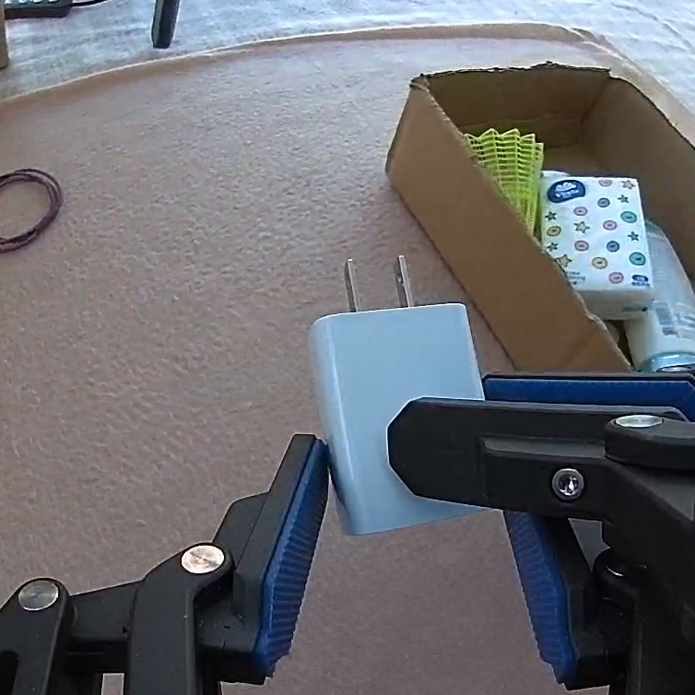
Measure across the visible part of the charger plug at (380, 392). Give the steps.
Physical span ≈ 3.5 cm
Edges: (318, 404), (479, 375)
Apparent span = √((479 − 318)² + (404 − 375)²) = 164 px
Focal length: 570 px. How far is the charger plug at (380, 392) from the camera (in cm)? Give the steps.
Depth = focal length × physical span ÷ apparent span = 570 × 3.5 ÷ 164 = 12.2 cm
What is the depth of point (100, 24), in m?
0.343
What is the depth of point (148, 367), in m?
0.213
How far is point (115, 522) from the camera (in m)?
0.174
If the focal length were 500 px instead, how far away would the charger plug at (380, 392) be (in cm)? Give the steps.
Depth = focal length × physical span ÷ apparent span = 500 × 3.5 ÷ 164 = 10.7 cm
